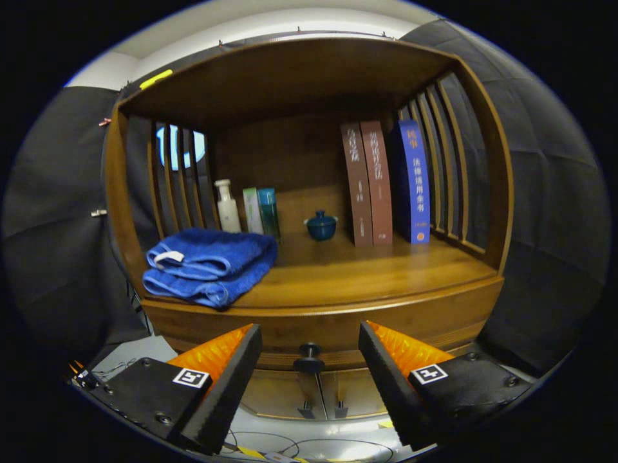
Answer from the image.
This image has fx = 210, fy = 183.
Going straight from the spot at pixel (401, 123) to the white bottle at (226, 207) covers 41 cm.
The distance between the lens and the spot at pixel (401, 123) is 31 cm.
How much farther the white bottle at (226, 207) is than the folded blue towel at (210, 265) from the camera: 19 cm.
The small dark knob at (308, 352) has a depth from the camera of 21 cm.
